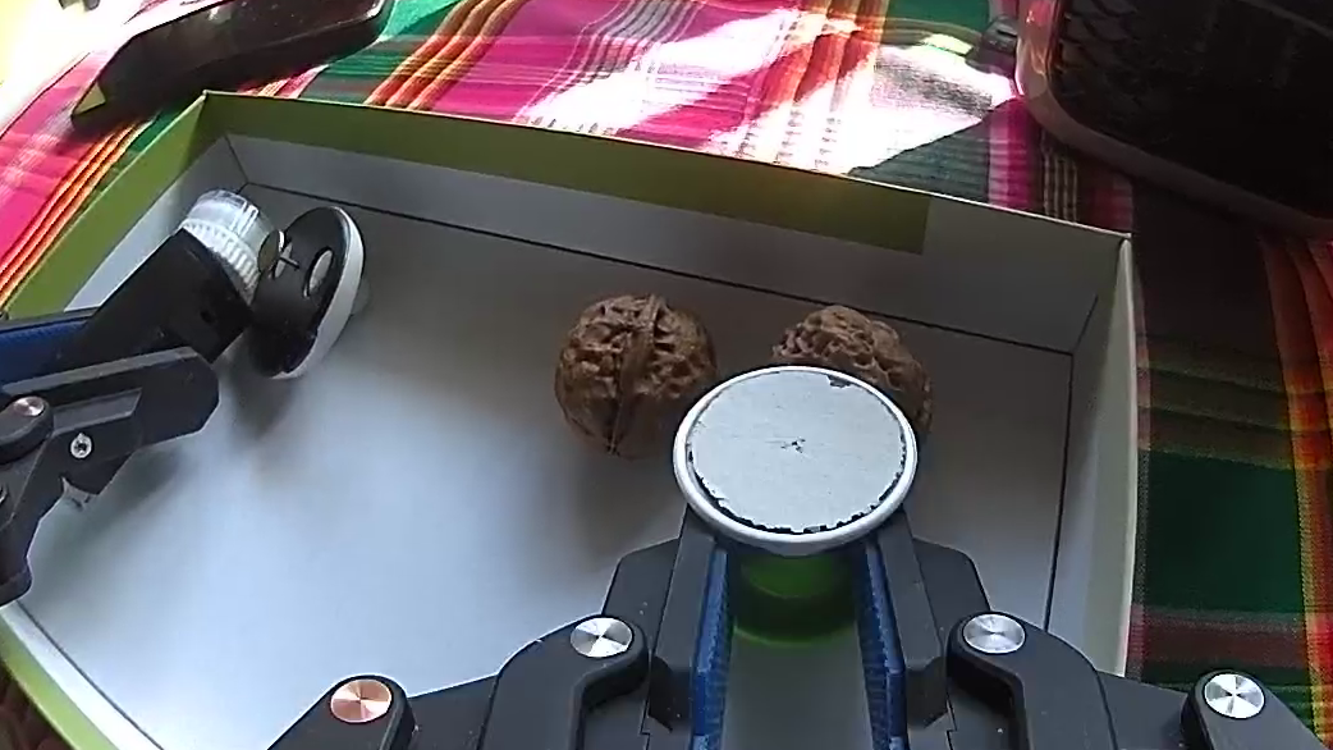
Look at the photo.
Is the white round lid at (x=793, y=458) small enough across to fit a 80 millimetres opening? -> Yes
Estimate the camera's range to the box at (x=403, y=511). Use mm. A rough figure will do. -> Approximately 134 millimetres
